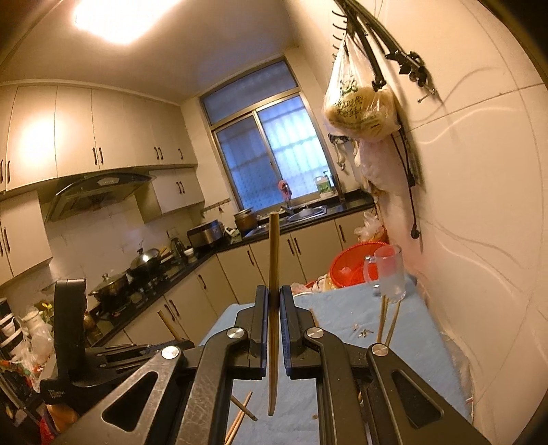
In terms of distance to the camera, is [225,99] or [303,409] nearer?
[303,409]

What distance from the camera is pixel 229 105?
2.109 meters

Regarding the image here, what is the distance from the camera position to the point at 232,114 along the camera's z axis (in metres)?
2.106

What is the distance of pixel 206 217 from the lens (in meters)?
2.438

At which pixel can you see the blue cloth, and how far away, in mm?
(411, 346), 334 mm

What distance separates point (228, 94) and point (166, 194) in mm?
1419

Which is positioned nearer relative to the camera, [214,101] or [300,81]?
[300,81]

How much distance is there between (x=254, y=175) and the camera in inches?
90.94

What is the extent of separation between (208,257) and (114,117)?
1499 millimetres

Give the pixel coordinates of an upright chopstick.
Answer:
[274,274]

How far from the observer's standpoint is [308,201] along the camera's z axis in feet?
7.172

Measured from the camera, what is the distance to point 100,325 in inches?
34.40

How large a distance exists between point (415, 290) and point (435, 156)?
1.254ft

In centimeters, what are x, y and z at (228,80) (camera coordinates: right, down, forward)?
(-48.2, -185.4, 195.3)

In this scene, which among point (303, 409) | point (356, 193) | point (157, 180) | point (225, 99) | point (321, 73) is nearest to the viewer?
point (303, 409)

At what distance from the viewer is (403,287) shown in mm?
497

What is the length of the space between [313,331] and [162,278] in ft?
5.259

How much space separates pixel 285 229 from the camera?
5.451 ft

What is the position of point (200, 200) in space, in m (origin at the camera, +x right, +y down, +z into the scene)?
(-0.787, -0.410, 2.295)
